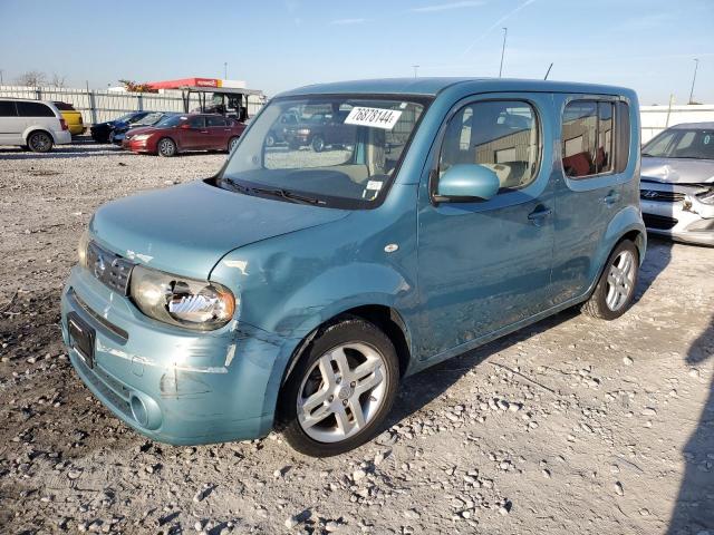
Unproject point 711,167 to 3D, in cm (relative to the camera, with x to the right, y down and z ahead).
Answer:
(475, -134, 744)

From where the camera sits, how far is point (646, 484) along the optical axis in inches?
108

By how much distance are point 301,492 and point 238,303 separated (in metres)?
0.99

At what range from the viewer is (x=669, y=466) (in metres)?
2.88

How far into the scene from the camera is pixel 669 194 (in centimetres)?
731

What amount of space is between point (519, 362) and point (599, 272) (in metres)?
1.08

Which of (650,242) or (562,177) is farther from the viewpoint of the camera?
(650,242)

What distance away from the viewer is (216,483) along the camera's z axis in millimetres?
2662

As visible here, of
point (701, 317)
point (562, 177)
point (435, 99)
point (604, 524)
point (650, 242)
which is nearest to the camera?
point (604, 524)

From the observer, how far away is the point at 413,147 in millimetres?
2910

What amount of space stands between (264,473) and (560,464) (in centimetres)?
152

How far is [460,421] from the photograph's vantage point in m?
3.23

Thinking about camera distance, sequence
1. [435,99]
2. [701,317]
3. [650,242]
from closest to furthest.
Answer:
1. [435,99]
2. [701,317]
3. [650,242]

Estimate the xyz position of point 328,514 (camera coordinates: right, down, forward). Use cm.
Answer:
(-13, 111, 248)

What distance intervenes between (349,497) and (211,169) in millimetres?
13617

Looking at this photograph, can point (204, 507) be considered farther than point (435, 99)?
No

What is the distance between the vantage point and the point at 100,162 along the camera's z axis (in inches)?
634

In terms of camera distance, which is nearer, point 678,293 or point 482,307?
point 482,307

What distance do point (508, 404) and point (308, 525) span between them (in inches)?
61.6

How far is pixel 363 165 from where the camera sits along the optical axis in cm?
309

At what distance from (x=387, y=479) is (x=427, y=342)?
757 mm

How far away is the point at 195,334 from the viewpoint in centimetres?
231

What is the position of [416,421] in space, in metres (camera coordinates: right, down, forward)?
(0.34, 0.89, 3.20)
